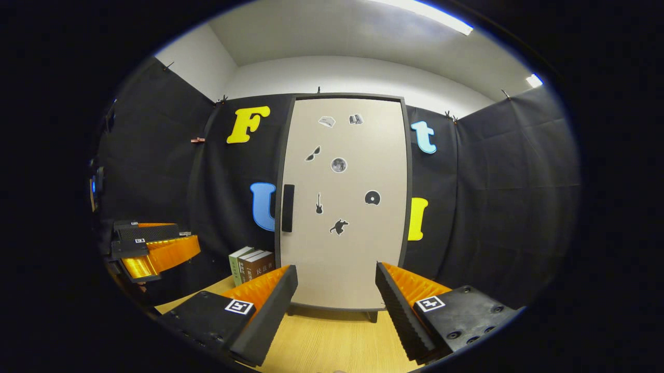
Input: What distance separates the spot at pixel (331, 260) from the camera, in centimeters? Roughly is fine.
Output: 41 cm
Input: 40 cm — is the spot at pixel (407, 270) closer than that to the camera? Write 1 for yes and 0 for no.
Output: 0
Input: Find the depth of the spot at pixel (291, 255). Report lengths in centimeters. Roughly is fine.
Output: 43 cm
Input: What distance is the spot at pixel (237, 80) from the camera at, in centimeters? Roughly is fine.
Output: 106 cm
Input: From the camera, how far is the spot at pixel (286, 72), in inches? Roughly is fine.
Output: 42 in
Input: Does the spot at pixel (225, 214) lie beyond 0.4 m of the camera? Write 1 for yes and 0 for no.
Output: 1
